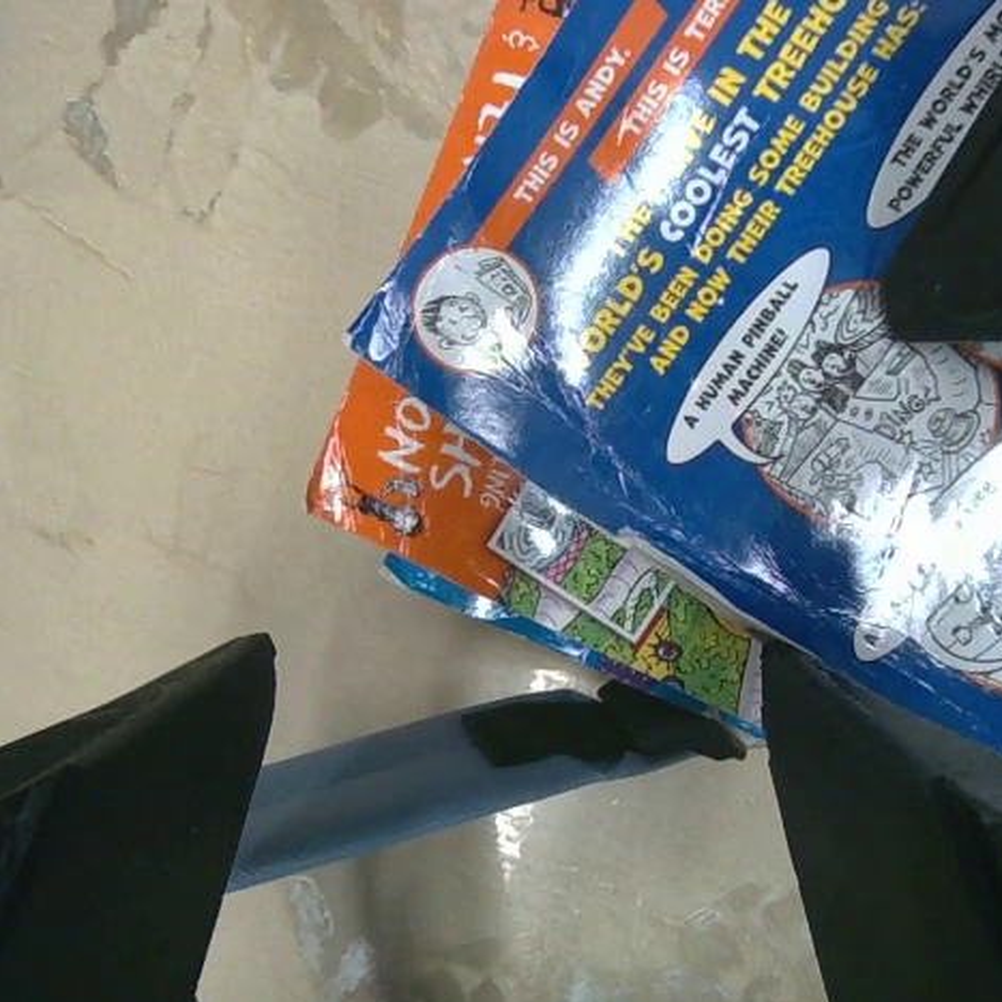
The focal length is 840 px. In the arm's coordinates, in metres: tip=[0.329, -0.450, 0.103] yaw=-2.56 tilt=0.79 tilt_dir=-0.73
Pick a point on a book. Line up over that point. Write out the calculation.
Book: at (636, 301)
Where the gripper would land: (557, 624)
Gap right in the image ~ 0.020 m
Gap up in the image ~ 0.063 m
Image right, in the arm's axes = (cos(yaw), sin(yaw)) = (cos(-2.56), sin(-2.56)) = (-0.836, -0.549)
Image up, in the arm's axes = (-sin(yaw), cos(yaw)) = (0.549, -0.836)
Move = gap right * image right + gap up * image up = 0.020 * (-0.836, -0.549) + 0.063 * (0.549, -0.836) = (0.018, -0.064) m
Target = tip + move = (0.329, -0.450) + (0.018, -0.064) = (0.347, -0.514) m
Distance to move = sqrt(0.018**2 + (-0.064)**2) = 0.066 m
Lined up already (within 0.02 m)? 0.066 >= 0.02, so no
